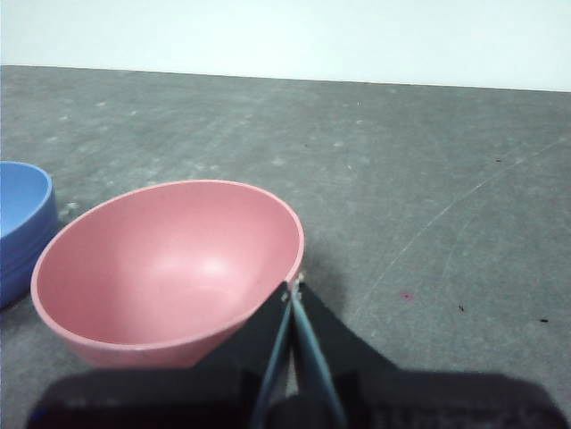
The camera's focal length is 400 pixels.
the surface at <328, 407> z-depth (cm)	7.6
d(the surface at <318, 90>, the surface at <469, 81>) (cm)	26.2
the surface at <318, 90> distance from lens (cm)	69.3
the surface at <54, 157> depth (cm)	49.3
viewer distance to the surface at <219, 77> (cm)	77.3
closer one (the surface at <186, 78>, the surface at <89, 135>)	surface at <89, 135>
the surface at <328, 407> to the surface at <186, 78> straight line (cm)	78.2
